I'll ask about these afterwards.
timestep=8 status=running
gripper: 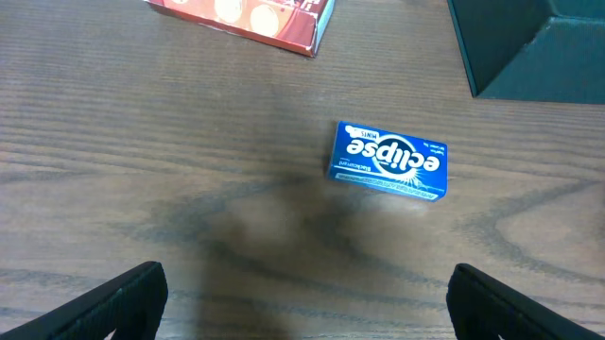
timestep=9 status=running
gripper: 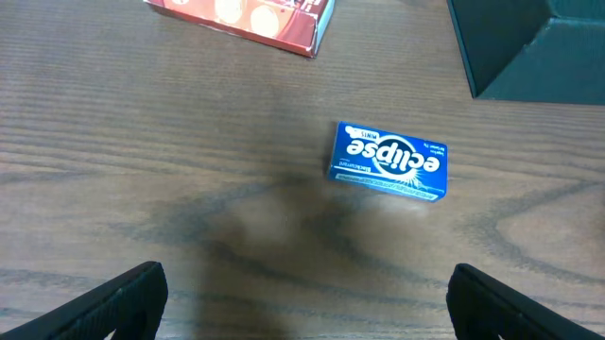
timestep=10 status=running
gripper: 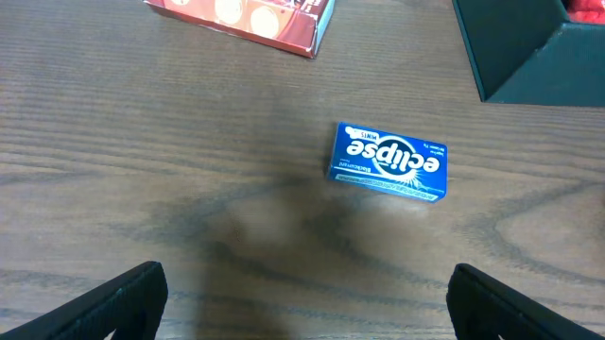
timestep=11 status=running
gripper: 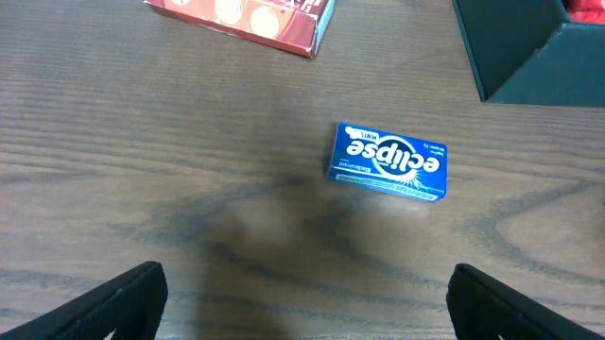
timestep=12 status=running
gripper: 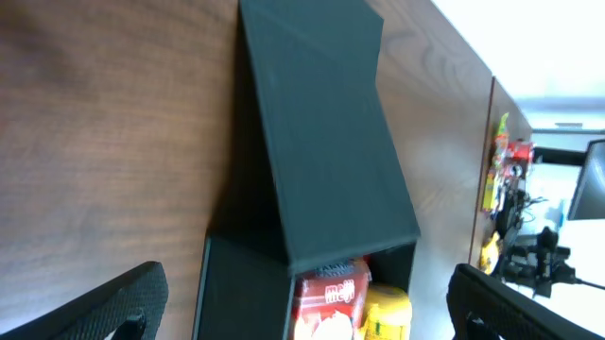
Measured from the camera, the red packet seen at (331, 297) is 18.5 centimeters away.
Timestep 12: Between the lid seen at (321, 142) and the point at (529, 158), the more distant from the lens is the point at (529, 158).
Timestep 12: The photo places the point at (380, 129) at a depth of 32.4 centimeters.
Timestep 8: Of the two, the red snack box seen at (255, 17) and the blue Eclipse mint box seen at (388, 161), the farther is the red snack box.
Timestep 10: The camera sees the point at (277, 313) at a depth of 17.9 centimeters.
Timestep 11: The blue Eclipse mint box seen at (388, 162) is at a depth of 19.8 centimeters.
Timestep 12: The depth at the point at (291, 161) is 19.3 centimeters.
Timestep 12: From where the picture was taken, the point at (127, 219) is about 17.2 centimeters away.
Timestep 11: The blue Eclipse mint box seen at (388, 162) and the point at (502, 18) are 14.6 centimeters apart.
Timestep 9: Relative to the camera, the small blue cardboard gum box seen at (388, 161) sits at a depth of 19.8 centimeters.
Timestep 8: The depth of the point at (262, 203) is 20.4 centimeters.
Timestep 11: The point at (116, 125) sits 21.8 centimeters from the camera.
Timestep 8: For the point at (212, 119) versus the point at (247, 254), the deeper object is the point at (212, 119).
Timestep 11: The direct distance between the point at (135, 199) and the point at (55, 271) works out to 5.8 centimeters.
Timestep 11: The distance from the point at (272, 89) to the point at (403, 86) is 10.7 centimeters.
